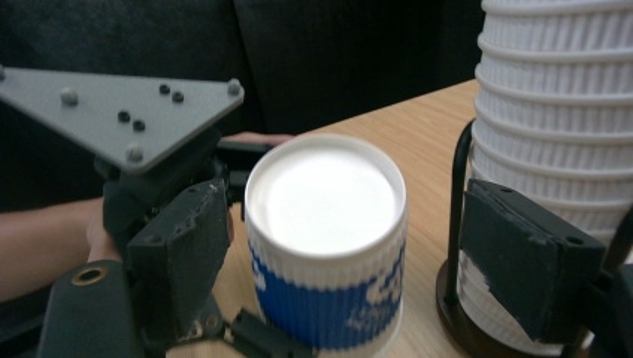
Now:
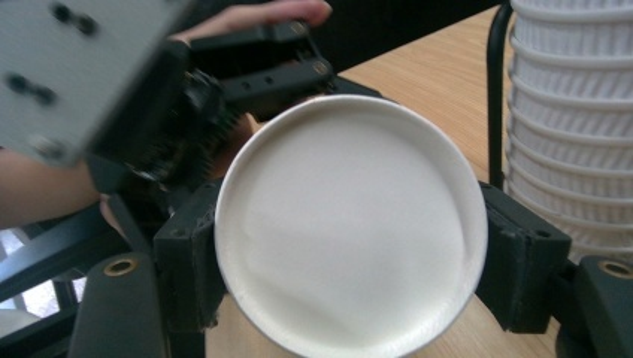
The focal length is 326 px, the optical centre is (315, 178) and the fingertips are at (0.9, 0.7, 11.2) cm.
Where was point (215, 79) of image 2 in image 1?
[226, 167]
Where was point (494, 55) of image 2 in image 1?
[459, 167]
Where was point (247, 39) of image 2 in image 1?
[253, 149]
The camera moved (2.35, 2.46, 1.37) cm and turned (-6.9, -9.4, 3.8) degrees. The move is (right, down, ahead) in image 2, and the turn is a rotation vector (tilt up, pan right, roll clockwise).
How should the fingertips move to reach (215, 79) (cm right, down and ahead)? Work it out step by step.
Match in image 1: (226, 167)
Lens distortion: small
Without the rotation = (226, 167) rotated by (6.9, 9.4, -3.8) degrees = (279, 132)
Shift in x = 279 - 215 = 64 px
Pixels from centre = 279 - 315 = -36 px
Depth = (focal length × move right - pixels from centre × move ahead) / shift = (326 × 2.35 - (-36) × 1.37) / 64 = (766.1 - (-49.32)) / 64 = 815.42 / 64 = 12.7 cm
Right of the camera = (x - centre x) × depth / focal length = (215 - 315) × 12.7 / 326 = -3.9 cm
Down from the camera = (y - centre y) × depth / focal length = (79 - 178) × 12.7 / 326 = -3.9 cm
From the fingertips = (right, down, depth) - fingertips = (-3.9, -3.9, 12.7) - (0.9, 0.7, 11.2) = (-4.8, -4.6, 1.5) cm
Would the fingertips close on that exact spot? no
